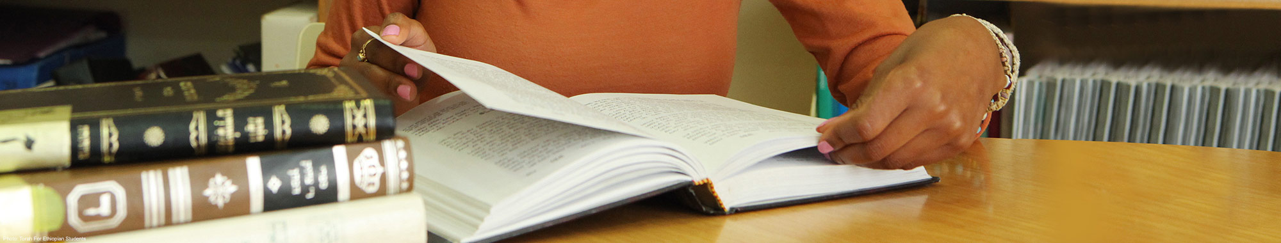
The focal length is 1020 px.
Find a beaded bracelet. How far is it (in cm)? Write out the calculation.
Location: (1004, 62)
Edge pixels: (990, 23), (1004, 105)
Apparent size = √((1004 − 990)² + (105 − 23)²) = 83 px
True size ≈ 5.5 cm
Distance = focal length × true size / apparent size = 1020 × 5.5 / 83 = 67.6 cm
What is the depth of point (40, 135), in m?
0.38
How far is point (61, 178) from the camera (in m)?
0.37
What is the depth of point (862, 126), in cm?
55.8
